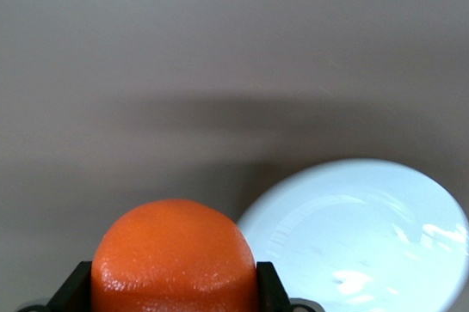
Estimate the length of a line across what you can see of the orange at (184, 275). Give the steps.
Real size ≈ 6.7 cm
Edge pixels: (91, 275), (255, 275)
Size in pixels = 255 − 91 = 164 px
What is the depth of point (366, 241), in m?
0.32
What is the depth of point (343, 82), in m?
0.28
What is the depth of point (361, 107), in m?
0.29
